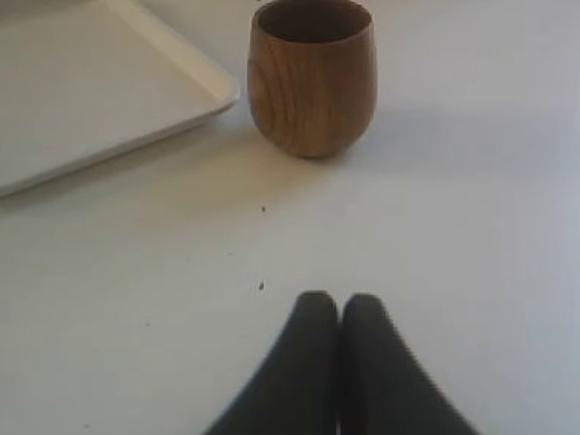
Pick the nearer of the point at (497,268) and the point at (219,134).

The point at (497,268).

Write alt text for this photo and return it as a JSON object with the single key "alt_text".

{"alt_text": "A brown wooden cup beside a pale tray on a white surface, with dark gripper fingers at the bottom of the view."}

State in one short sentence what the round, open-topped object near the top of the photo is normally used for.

It is normally used for holding a drink.

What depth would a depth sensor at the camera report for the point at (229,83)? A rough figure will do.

517 mm.

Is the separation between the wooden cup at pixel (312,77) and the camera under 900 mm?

Yes.

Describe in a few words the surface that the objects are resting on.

A plain, pale tabletop with small dark specks

